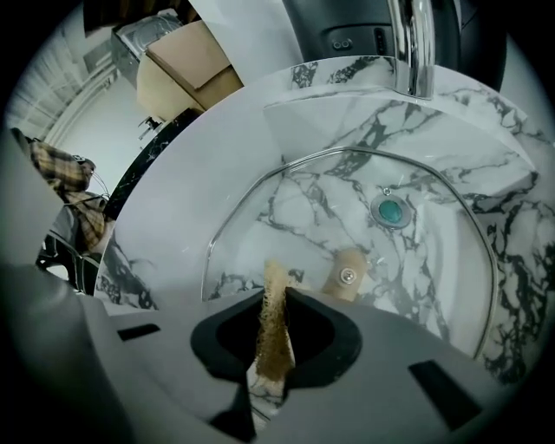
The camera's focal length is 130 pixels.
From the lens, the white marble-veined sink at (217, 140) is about 5.2 in away.
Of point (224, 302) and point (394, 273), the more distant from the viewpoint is point (394, 273).
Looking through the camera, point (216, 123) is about 4.8 in away.
